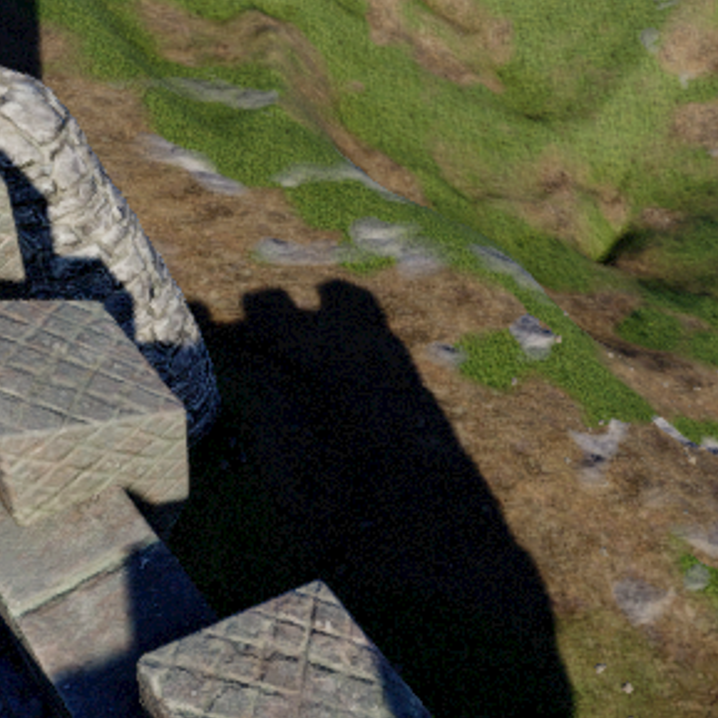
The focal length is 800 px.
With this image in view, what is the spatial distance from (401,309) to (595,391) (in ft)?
23.2

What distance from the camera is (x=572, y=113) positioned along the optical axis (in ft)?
146

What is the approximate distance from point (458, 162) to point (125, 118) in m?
16.1

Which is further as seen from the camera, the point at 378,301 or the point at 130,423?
the point at 378,301

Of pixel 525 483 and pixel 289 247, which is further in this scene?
pixel 289 247

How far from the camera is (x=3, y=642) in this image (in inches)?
255

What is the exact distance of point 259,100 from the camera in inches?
1352

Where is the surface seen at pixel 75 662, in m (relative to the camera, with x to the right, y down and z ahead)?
(-1.68, 1.87, 5.36)

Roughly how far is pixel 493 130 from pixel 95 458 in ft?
130

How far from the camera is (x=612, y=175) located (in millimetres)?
43460

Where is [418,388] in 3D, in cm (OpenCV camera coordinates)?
(200, 88, 2414)

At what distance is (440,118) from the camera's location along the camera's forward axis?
41140 mm

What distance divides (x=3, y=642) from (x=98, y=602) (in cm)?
132

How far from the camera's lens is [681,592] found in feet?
66.8

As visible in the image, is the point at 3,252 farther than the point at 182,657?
Yes

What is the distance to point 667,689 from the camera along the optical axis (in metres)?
18.4

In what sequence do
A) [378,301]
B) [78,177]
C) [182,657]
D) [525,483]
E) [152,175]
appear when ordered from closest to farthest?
[182,657] < [78,177] < [525,483] < [378,301] < [152,175]

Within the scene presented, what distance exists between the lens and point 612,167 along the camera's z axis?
143ft

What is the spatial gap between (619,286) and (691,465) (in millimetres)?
13115

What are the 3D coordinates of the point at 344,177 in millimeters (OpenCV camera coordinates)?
(-295, -7042, 31210)

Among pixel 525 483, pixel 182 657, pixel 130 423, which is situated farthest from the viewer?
pixel 525 483

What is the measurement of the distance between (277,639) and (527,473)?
18.5 meters

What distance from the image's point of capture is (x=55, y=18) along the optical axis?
34.5 meters
